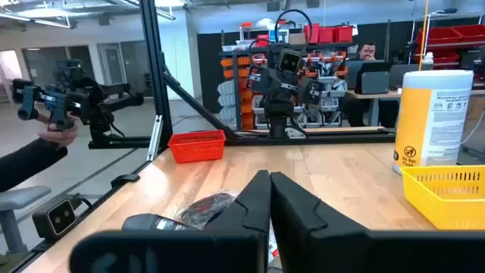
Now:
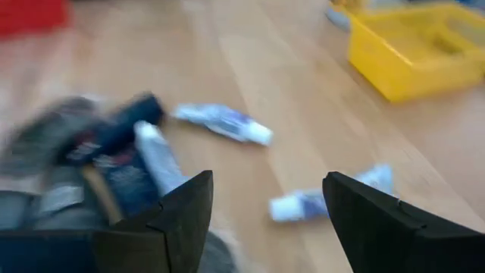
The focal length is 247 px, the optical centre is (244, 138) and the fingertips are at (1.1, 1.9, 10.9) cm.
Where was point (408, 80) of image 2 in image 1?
[439, 209]
